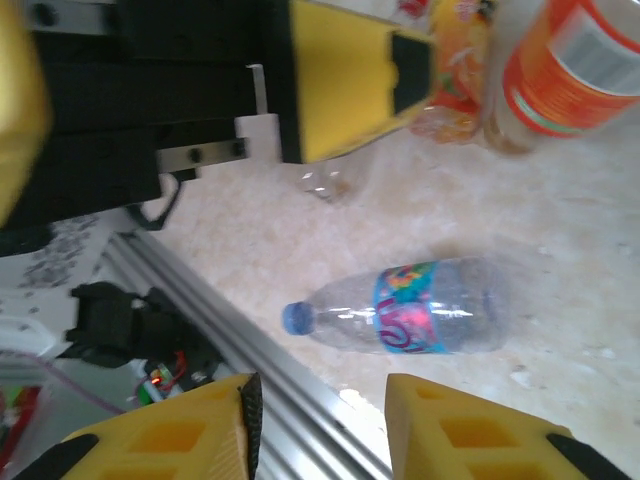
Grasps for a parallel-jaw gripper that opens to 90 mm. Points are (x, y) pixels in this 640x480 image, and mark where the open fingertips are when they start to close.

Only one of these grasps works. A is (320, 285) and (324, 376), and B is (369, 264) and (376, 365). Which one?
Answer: B

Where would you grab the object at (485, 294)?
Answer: [[372, 263], [375, 367]]

